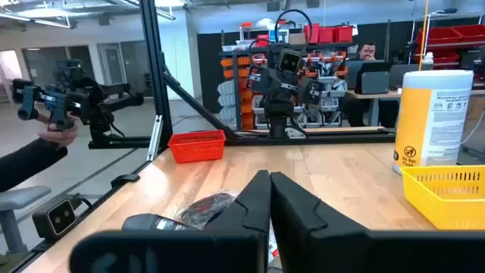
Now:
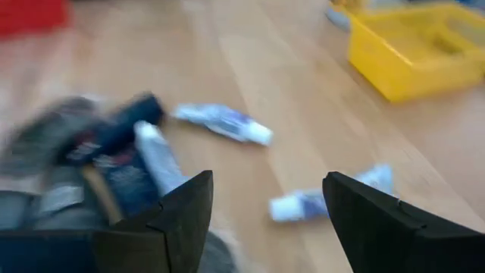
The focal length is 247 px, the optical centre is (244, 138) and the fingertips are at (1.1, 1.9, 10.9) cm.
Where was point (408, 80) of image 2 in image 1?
[439, 209]
